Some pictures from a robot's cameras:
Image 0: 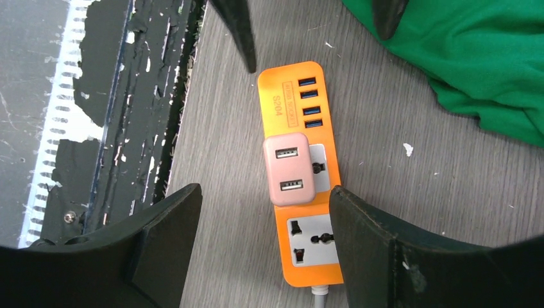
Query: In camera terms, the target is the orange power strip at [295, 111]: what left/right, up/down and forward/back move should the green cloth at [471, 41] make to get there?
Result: left by 11.5 cm, down by 4.5 cm, forward by 1.7 cm
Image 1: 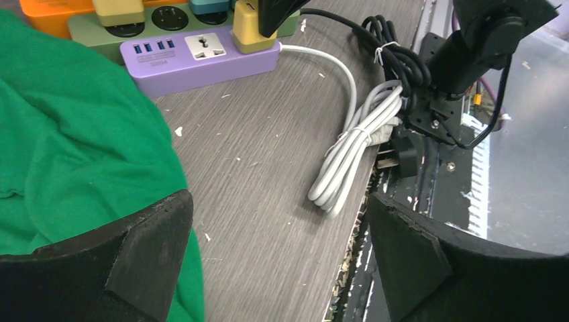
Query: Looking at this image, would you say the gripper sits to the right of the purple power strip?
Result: yes
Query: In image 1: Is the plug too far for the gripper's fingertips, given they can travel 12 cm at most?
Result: yes
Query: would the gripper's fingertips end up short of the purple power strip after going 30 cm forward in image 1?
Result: no
